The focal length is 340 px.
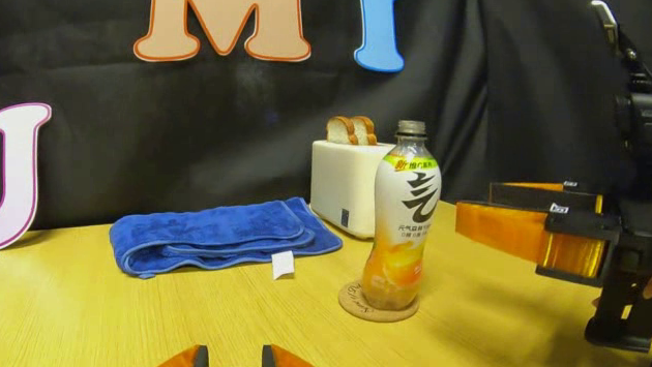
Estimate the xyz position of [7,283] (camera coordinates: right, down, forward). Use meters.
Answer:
(-0.404, 0.147, 0.262)

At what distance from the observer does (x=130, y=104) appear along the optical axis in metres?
0.53

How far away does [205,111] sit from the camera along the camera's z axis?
612 mm

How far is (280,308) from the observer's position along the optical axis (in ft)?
1.08

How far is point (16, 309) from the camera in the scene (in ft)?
0.71

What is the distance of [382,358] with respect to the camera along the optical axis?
24.9 centimetres

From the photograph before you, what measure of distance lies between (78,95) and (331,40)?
0.56 meters

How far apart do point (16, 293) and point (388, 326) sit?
17.34 inches

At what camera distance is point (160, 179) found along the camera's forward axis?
0.60 meters

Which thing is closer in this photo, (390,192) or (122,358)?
(122,358)

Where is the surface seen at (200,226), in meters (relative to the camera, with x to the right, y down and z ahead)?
(-0.197, 0.078, 0.492)

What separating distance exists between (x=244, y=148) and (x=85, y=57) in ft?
1.29

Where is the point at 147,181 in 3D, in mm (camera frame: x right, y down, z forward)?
(-351, -9, 589)

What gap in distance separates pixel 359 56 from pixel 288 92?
226 mm

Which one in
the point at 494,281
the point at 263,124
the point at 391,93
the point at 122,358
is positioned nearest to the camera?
the point at 122,358

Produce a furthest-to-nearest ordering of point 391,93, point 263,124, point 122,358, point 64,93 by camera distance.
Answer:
point 391,93, point 263,124, point 64,93, point 122,358

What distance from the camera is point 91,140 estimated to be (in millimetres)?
505

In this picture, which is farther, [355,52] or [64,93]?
[355,52]

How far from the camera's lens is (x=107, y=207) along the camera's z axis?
21.83 inches

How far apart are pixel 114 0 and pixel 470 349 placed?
79.3 cm

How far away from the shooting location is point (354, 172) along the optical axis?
1.873ft

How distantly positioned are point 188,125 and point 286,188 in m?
0.27

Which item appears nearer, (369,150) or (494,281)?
(494,281)
